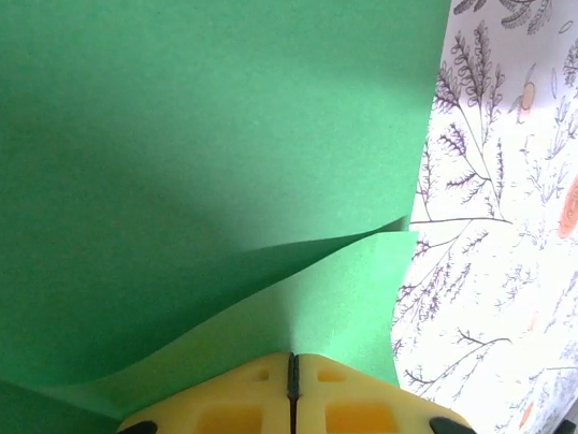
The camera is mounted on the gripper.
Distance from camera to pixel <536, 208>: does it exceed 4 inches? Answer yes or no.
Yes.
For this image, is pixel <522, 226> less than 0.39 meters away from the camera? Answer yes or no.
Yes.
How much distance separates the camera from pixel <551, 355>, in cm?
Somewhere near 28.9 centimeters.
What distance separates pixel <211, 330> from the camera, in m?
It's 0.075 meters away.
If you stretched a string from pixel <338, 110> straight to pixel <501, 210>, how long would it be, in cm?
Looks like 10.0 centimeters.
